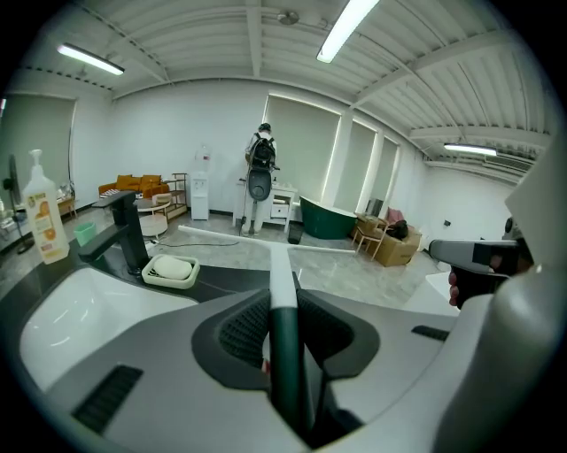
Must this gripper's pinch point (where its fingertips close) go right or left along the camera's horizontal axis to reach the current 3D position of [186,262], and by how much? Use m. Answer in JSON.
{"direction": "left", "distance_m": 0.230}

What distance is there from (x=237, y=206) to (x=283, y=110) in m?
2.205

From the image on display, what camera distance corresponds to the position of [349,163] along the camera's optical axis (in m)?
2.843

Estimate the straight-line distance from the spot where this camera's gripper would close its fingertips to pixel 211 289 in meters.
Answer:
0.231

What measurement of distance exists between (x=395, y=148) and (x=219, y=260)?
480.0 cm

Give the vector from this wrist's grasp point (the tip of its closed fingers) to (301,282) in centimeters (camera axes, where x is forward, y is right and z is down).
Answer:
(128.7, 21.4, 60.4)

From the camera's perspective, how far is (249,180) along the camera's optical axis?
185.8 cm

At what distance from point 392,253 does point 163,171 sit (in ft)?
15.545

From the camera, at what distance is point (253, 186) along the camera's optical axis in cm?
188.1

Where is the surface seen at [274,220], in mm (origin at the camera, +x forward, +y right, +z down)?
(2442, -132, -44)

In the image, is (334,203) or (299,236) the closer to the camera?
(299,236)

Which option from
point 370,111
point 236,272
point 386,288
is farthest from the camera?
point 370,111

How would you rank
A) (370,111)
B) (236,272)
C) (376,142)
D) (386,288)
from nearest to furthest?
1. (236,272)
2. (386,288)
3. (370,111)
4. (376,142)

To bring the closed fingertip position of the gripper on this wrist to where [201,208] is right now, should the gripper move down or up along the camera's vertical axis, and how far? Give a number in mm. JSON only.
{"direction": "up", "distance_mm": 329}

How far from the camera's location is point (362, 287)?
1.443 meters

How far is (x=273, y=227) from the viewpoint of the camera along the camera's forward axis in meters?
2.583

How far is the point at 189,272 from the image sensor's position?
25.1 centimetres

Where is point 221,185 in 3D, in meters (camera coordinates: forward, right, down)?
(2.598, -1.251, -0.785)

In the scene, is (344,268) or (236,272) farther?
(344,268)

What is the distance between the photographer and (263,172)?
73.14 inches

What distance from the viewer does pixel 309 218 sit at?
2.533 metres

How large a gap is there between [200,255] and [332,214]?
2202mm

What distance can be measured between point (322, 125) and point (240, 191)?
7.522ft

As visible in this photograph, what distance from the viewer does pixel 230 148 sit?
2.382 meters

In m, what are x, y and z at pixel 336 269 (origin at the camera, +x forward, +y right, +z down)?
(1.717, 0.752, 0.638)

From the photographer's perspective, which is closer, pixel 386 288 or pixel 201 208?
pixel 386 288

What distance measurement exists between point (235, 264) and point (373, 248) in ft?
7.834
